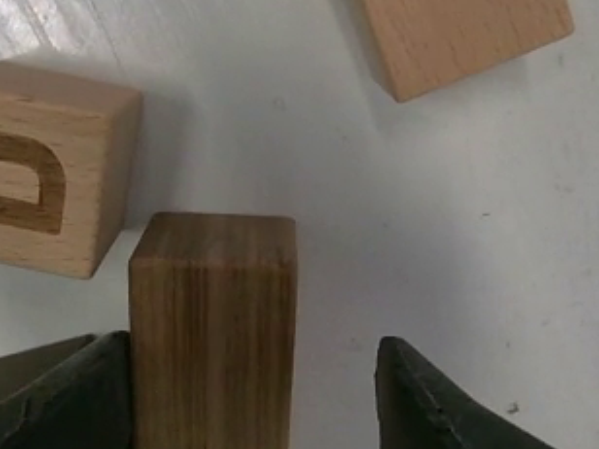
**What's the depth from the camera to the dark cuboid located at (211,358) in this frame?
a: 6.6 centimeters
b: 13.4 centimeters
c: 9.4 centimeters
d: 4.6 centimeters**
b

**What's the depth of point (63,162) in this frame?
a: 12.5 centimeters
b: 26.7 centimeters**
a

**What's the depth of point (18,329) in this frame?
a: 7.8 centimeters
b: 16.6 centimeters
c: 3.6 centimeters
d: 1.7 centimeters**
b

